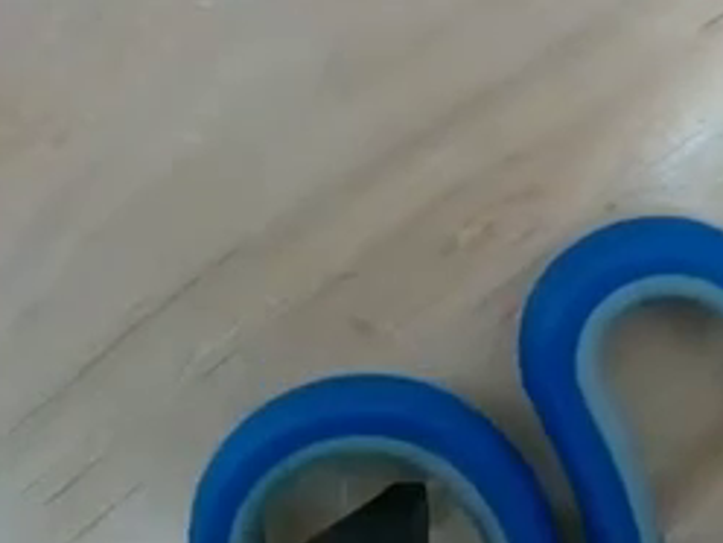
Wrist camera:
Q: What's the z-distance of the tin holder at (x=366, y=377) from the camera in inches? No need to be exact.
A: tin holder not found
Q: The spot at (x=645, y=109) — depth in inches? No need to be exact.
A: 4 in
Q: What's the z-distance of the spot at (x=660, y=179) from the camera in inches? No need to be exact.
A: 4 in
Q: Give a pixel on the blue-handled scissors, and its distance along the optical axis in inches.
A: (x=604, y=486), 4 in
